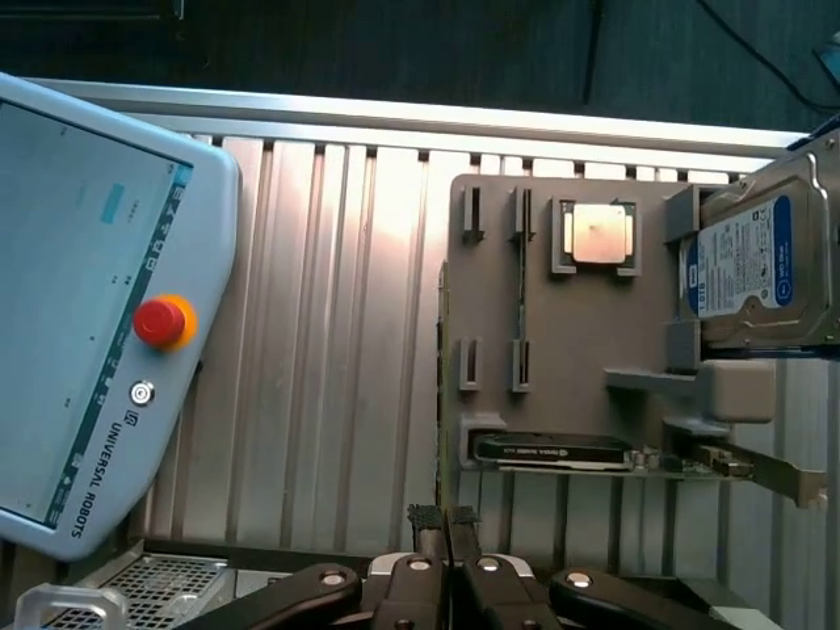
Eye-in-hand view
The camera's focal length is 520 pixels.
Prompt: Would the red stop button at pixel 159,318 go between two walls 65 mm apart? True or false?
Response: True

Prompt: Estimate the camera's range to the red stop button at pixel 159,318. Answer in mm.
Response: 326 mm

